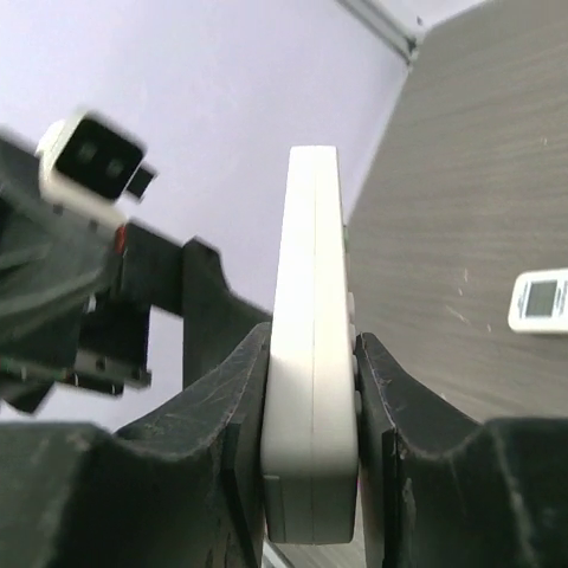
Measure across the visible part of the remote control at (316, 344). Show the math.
Real size ≈ 1.8 cm
Edges: (270, 344), (350, 344)
Apparent size = 350 − 270 = 80 px
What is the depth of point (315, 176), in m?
0.18
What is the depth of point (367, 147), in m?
0.77
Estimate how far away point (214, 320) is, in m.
0.26
